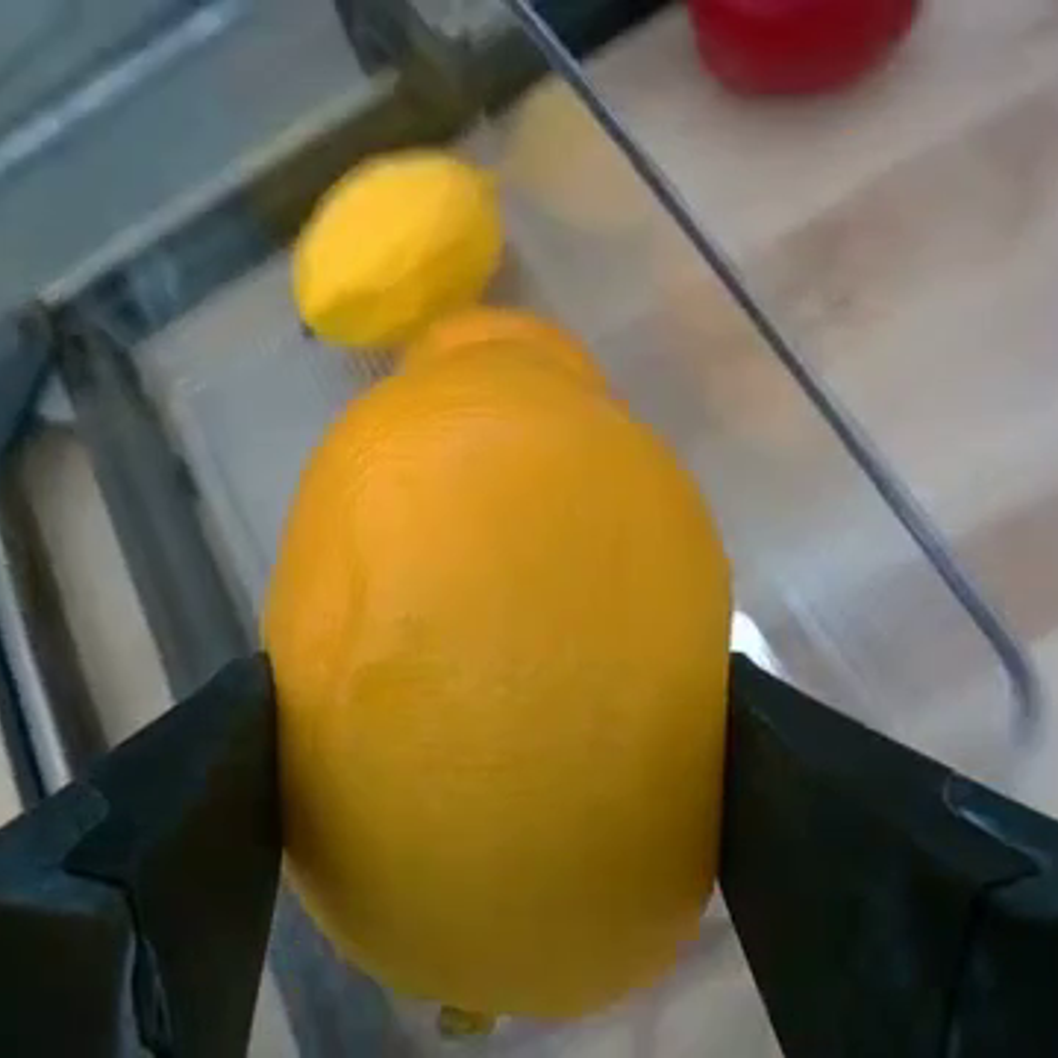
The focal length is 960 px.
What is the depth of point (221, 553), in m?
0.300
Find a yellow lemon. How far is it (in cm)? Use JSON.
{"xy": [404, 236], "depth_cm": 26.4}
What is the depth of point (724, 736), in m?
0.092
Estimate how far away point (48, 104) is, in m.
1.681
